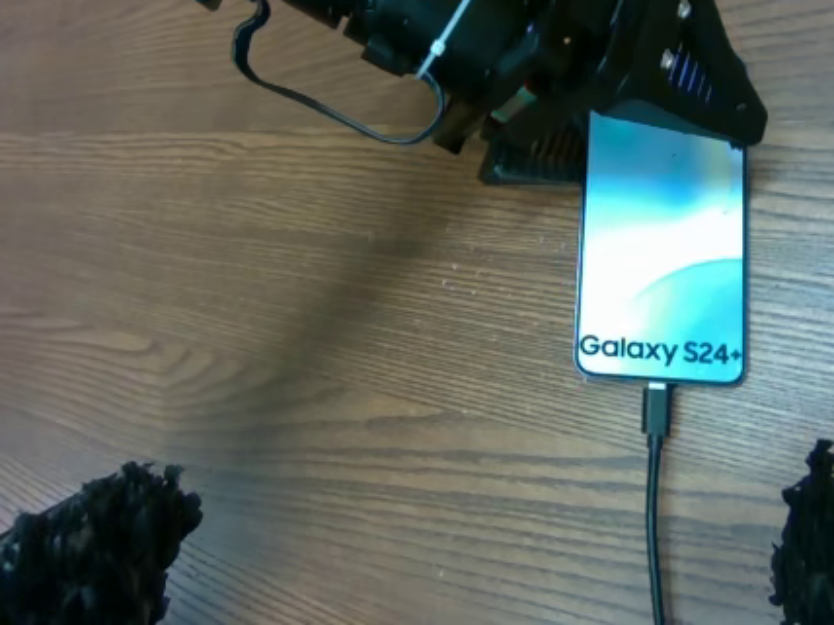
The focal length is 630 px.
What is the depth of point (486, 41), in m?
0.22
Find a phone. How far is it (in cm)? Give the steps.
Location: (663, 273)
Edge pixels: (580, 244), (744, 254)
Apparent size = √((744 − 580)² + (254 − 244)²) = 164 px
Real size ≈ 7.6 cm
Distance from the camera = focal length × real size / apparent size = 630 × 7.6 / 164 = 29.2 cm
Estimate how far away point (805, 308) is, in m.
0.28
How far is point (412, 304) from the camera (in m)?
0.37
